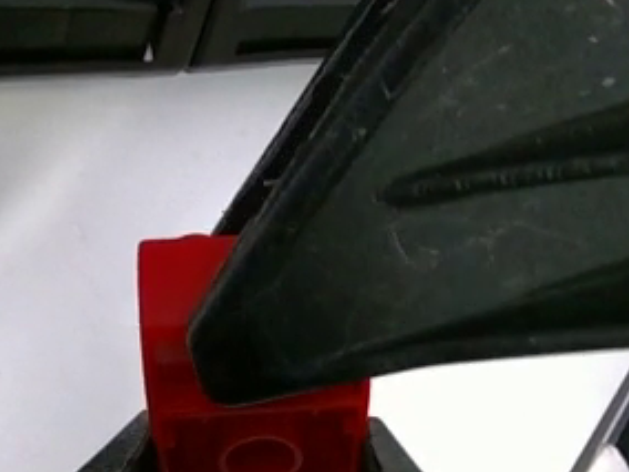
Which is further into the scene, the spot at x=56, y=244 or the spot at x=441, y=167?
spot at x=56, y=244
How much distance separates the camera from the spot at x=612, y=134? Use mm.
102
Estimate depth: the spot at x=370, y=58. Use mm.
101
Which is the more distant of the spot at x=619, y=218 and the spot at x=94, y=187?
spot at x=94, y=187
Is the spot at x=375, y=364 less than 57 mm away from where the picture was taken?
nope
